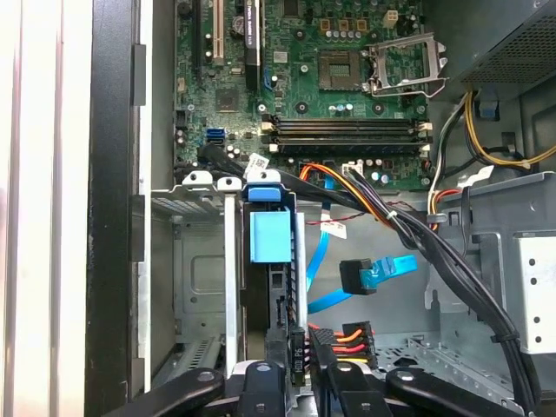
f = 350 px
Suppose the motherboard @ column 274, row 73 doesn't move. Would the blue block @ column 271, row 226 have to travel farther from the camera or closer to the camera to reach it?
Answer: Farther.
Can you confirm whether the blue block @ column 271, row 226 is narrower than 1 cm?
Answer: No.
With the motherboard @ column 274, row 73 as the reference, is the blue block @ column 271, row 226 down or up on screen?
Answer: Down.
